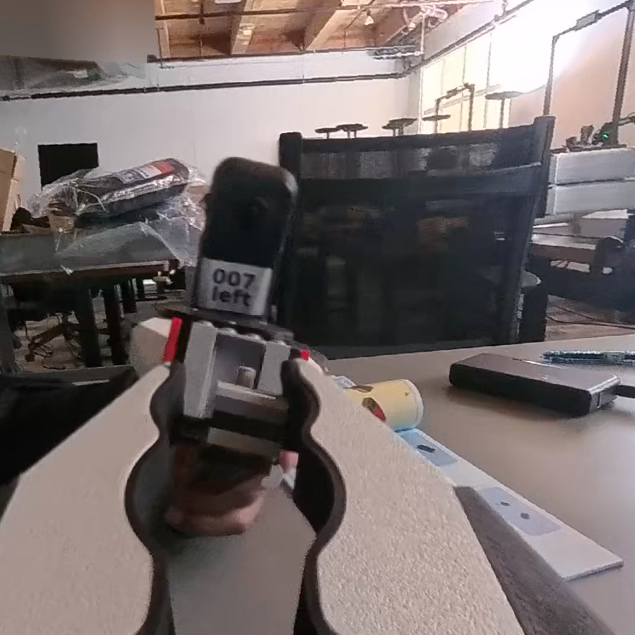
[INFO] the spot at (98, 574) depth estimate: 7.1 centimetres
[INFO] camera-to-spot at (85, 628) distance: 6.2 centimetres
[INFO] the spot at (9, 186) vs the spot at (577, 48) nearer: the spot at (9, 186)
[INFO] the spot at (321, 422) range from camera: 11.2 centimetres
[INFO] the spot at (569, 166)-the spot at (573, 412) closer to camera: the spot at (573, 412)
